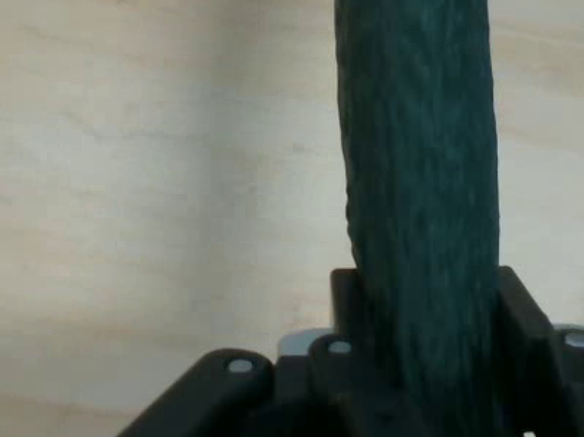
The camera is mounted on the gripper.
How far away does the cucumber at 422,190 sit from the point where this was shot? Reply in plain English. Answer: I'd say 16.7cm.
Distance of the point at 107,428 from the lens? Reply in plain English. Answer: It's about 28.7cm away.
The point at 173,357 vs the point at 401,187, which is nearer the lens? Reply in plain English. Answer: Looks like the point at 401,187.
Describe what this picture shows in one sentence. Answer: A black gripper holds a long, dark green cucumber above a pale wooden surface.
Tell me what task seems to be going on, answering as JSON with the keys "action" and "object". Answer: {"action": "gripping", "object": "cucumber"}
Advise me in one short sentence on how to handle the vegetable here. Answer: Grip the cucumber firmly but gently so that its skin isn't bruised.
